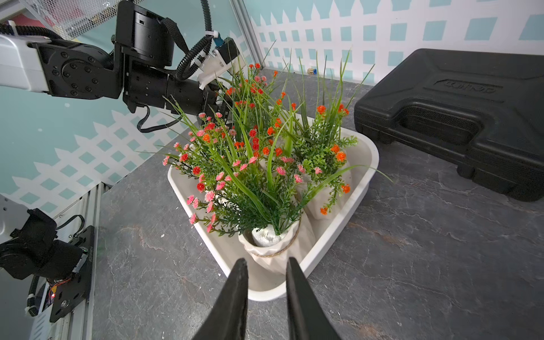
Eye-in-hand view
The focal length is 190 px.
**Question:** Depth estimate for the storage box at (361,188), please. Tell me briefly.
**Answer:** Looks like 22.3 cm.

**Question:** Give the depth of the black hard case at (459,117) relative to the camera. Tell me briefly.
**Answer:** Maybe 24.8 cm.

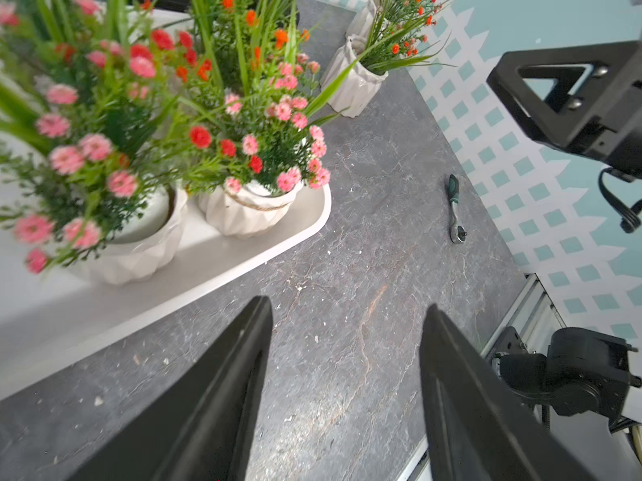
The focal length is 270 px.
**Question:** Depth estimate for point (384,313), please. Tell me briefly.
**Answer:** Looks like 38.6 cm.

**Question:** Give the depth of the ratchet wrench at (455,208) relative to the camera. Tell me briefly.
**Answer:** Maybe 55.2 cm.

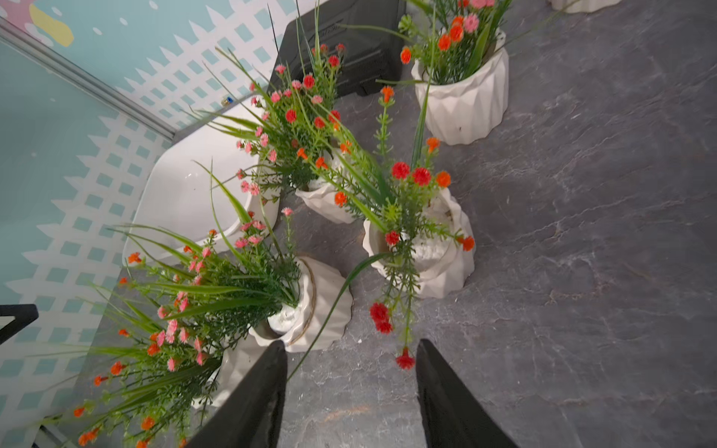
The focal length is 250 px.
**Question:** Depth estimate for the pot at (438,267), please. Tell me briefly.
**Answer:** Looks like 19.3 cm.

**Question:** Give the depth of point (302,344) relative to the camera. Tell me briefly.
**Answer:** Maybe 23.9 cm.

